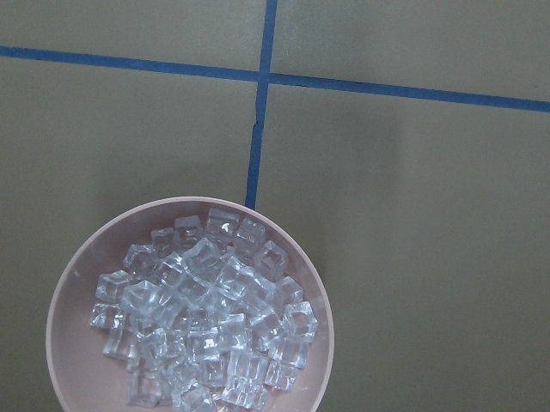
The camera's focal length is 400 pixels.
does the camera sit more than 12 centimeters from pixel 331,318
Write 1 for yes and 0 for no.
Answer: 1
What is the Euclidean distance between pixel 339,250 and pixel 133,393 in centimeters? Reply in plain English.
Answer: The vector from pixel 339,250 to pixel 133,393 has a length of 21.7 centimeters.
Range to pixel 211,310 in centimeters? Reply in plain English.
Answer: The camera sees pixel 211,310 at a depth of 31.8 centimeters.
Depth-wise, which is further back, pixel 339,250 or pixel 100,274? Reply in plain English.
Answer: When pixel 339,250 and pixel 100,274 are compared by camera distance, the farther is pixel 339,250.
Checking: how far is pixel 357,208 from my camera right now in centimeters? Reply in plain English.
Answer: In camera coordinates, pixel 357,208 has a depth of 38.1 centimeters.
